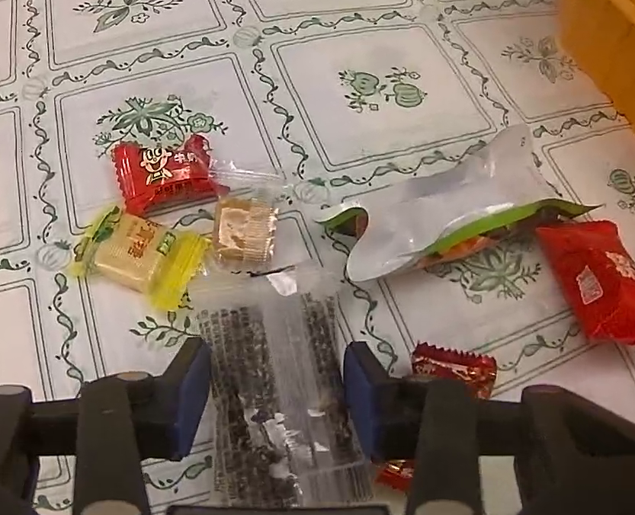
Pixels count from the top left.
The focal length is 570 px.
Depth order question: does the spot at (46, 489) come after the spot at (607, 284) going away from the camera?
=> no
How far off is the spot at (186, 106) from whoever took this picture? Give it in centimetres.
=> about 23.0 cm
Along the viewing direction, how far away is the spot at (131, 18)? Give it in centimetres.
=> about 25.1 cm
How much distance separates the camera from the spot at (180, 312)? Give it in centimetres.
=> about 18.9 cm
How far away from the viewer does the spot at (149, 307) sit? Give it in centimetres.
=> about 18.8 cm
